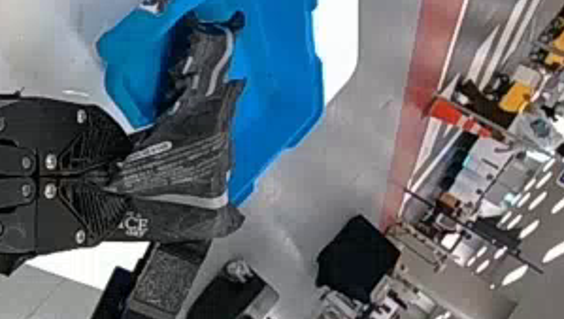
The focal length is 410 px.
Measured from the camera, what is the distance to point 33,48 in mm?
314

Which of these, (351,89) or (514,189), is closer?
(351,89)

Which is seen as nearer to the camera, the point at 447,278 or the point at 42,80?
the point at 42,80

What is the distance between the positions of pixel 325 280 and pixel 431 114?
231.0 centimetres

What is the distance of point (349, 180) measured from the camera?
4.033 meters

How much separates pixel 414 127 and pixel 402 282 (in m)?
3.141

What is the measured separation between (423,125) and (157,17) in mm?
5022

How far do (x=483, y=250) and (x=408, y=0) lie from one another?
5913 mm

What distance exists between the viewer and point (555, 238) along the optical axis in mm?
6057

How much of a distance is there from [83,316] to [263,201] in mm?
1362

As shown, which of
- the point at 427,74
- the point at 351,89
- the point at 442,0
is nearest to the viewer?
the point at 351,89

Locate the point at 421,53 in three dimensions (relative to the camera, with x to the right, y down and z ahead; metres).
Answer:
(1.194, -0.908, 3.618)

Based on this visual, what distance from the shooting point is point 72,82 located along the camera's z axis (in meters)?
0.355

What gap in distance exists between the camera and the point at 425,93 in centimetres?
438.2

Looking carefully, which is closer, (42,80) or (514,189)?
(42,80)

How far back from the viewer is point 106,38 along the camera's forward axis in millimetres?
346

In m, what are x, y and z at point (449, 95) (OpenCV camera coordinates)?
(2.003, -0.765, 5.039)

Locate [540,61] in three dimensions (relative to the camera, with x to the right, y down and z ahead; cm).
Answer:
(484.1, -183.9, 798.2)

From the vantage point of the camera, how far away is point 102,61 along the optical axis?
14.50 inches

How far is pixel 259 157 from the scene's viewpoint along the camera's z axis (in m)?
0.599

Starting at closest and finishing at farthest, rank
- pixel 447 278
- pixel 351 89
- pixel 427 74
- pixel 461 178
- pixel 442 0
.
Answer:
pixel 351 89 → pixel 442 0 → pixel 427 74 → pixel 447 278 → pixel 461 178

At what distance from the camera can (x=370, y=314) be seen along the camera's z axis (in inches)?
232.64

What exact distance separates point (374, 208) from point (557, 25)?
18.482 feet
